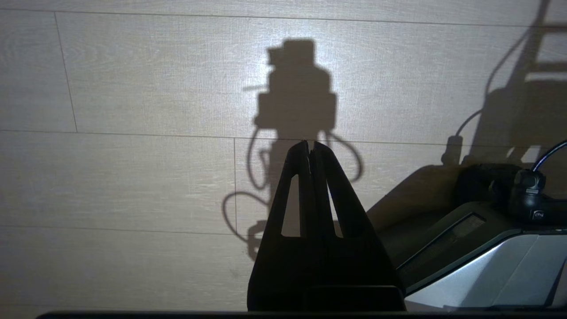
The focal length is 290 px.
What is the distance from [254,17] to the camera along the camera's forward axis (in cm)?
45.8

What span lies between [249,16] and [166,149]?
270mm

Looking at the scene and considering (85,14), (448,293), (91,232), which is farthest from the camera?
(91,232)

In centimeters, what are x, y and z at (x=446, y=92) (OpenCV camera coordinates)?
(27.3, -11.7, 48.8)

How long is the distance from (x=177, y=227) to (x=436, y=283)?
45.7cm

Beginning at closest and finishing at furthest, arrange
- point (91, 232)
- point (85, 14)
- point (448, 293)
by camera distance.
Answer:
point (448, 293), point (85, 14), point (91, 232)

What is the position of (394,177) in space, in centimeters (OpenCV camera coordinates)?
(20.2, 2.9, 53.3)

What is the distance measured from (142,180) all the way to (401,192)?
0.488 metres

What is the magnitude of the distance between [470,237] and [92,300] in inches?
29.17

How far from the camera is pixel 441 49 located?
1.535ft

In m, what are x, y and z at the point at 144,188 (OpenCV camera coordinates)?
(-0.267, 0.049, 0.547)

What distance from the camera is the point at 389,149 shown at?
51.9 centimetres

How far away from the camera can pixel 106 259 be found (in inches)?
23.58

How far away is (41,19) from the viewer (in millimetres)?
464

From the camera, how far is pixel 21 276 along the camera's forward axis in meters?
0.620

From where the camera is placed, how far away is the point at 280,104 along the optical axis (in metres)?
0.498

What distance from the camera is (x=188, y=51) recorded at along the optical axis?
1.554 ft

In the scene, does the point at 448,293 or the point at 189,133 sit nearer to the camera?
the point at 448,293

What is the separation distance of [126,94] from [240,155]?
8.74 inches

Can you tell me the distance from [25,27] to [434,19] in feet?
2.164

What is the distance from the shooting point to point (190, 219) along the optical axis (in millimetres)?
564

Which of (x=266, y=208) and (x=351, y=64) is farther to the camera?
(x=266, y=208)
